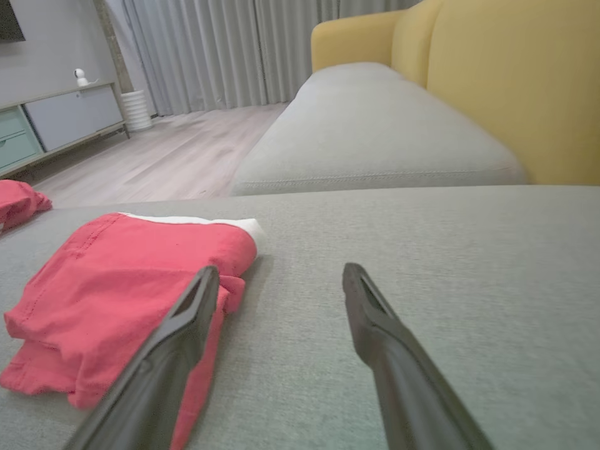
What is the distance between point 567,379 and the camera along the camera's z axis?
163 millimetres

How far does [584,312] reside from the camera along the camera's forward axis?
0.660 ft

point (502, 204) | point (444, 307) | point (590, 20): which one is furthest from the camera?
point (590, 20)

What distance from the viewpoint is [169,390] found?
0.208 feet

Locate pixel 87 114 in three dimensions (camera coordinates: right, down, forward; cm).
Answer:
(-168.4, -88.6, 236.5)

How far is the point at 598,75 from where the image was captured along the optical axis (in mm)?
443

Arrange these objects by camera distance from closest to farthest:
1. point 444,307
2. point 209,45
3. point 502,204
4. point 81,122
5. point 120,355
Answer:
point 120,355, point 444,307, point 502,204, point 81,122, point 209,45

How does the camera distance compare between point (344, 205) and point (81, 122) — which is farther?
point (81, 122)

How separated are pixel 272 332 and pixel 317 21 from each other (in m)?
3.730

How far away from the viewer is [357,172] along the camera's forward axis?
0.570 metres

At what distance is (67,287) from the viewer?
0.652ft

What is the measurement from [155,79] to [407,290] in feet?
14.117

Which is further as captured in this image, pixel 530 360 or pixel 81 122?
pixel 81 122

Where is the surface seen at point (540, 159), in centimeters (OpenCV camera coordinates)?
(40.9, -11.2, 55.4)

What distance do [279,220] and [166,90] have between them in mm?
4098

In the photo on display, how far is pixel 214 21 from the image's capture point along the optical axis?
3.351 meters

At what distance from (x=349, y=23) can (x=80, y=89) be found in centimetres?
213.2

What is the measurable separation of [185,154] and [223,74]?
6.258ft

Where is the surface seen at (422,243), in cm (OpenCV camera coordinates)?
(10.8, 1.7, 27.9)

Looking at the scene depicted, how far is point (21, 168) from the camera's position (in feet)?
6.050

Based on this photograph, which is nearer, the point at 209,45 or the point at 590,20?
the point at 590,20

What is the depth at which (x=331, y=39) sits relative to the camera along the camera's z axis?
8.314ft

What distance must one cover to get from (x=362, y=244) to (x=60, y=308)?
0.240 metres
